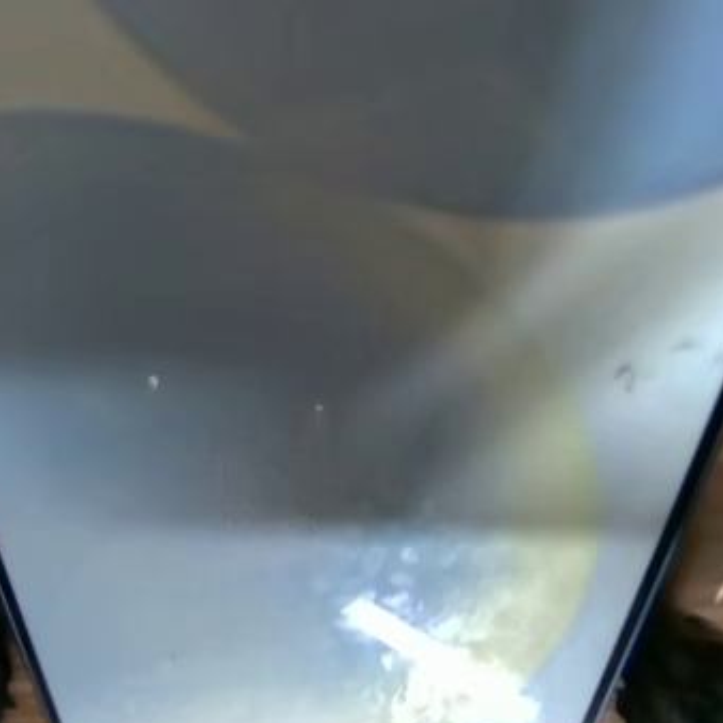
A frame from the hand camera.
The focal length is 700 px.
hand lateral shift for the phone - 0.2 centimeters right.
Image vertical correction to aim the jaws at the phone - Up.
